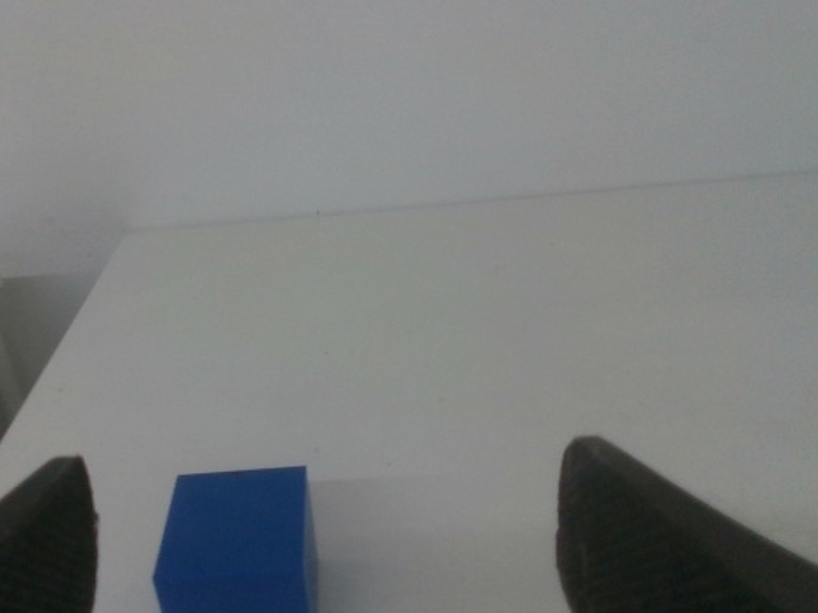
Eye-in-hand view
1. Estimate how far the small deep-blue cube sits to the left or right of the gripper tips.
Left: 2.7 cm.
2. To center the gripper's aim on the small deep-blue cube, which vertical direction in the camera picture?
Down.
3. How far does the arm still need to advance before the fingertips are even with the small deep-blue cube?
Approx. 11.2 cm.
